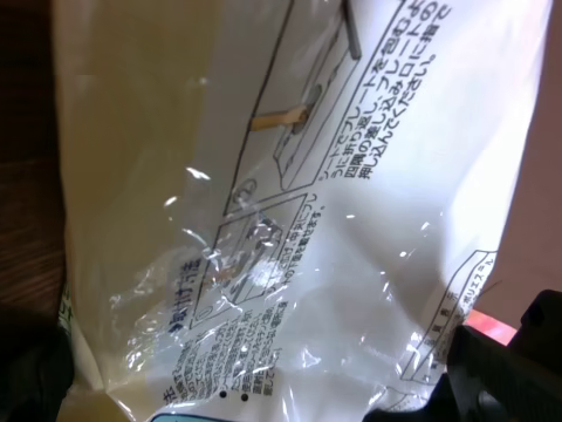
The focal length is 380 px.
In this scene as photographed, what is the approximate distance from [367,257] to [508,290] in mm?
822

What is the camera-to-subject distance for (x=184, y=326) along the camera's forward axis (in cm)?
9.0

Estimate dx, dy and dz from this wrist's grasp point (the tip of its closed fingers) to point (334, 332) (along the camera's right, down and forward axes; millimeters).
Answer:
(21, -1, 8)

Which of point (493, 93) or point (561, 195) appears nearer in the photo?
point (493, 93)

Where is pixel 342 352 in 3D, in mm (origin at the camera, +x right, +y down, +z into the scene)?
(17, 39, 106)

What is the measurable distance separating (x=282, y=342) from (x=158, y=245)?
4.6 cm

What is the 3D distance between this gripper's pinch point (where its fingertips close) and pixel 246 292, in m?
0.015

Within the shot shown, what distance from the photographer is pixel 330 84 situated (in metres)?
0.071

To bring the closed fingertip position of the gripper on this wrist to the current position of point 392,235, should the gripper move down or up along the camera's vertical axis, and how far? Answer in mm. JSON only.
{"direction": "up", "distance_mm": 28}

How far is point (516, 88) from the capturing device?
0.082 meters

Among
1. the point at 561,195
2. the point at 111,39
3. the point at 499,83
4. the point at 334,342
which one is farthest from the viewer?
the point at 561,195

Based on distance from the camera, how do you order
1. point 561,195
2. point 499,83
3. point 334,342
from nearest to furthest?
point 499,83 → point 334,342 → point 561,195

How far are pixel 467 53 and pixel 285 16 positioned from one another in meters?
0.038

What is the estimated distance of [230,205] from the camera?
79 millimetres

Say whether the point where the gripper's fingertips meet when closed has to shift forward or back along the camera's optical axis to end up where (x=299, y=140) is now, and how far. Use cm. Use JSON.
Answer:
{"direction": "back", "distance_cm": 2.0}

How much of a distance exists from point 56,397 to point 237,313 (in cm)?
4.7

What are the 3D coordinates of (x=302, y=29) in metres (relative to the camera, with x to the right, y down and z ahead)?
(0.004, -0.030, 0.064)

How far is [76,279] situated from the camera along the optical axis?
0.079m

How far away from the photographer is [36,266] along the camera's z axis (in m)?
0.078

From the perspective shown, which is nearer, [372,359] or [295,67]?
[295,67]

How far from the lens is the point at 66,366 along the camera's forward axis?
0.299ft

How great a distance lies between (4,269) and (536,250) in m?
0.859

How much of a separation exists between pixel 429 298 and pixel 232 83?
2.79 inches

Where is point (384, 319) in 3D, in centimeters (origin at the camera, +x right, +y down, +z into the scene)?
(2.7, 2.8, 10.1)

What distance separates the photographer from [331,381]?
11.1 cm

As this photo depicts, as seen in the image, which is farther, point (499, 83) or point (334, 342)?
point (334, 342)

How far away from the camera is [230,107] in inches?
2.69
